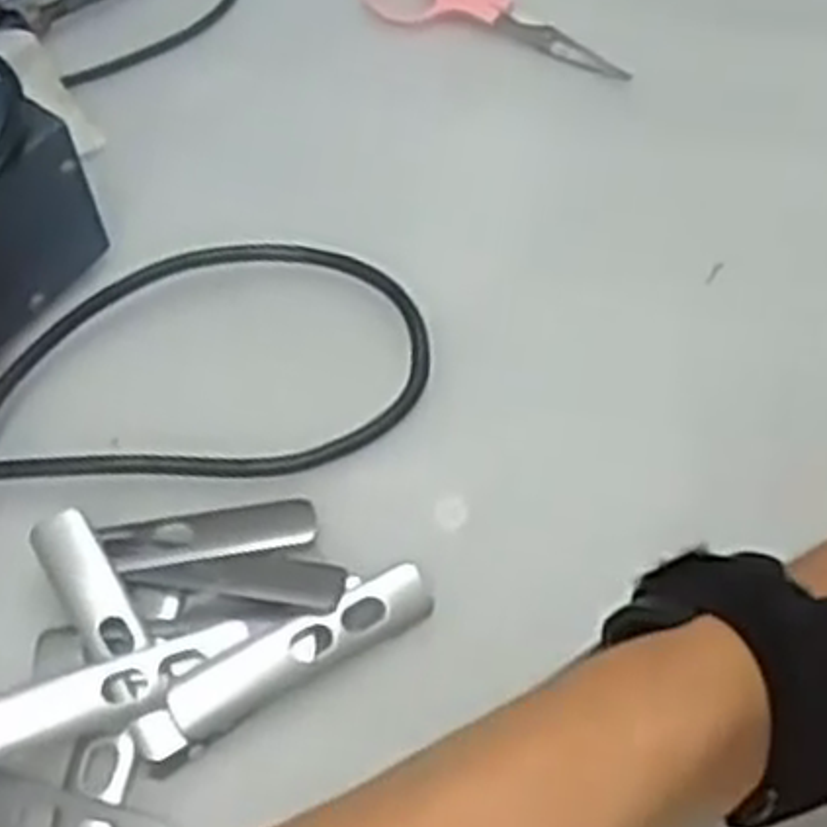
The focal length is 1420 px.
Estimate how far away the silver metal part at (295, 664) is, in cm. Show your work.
Edges: (174, 725), (424, 582)
Real size ≈ 8.0 cm
Apparent size = sqrt((424 - 174)^2 + (725 - 582)^2) = 288 px
Distance from the camera = focal length * real size / apparent size = 1420 * 8.0 / 288 = 39.4 cm
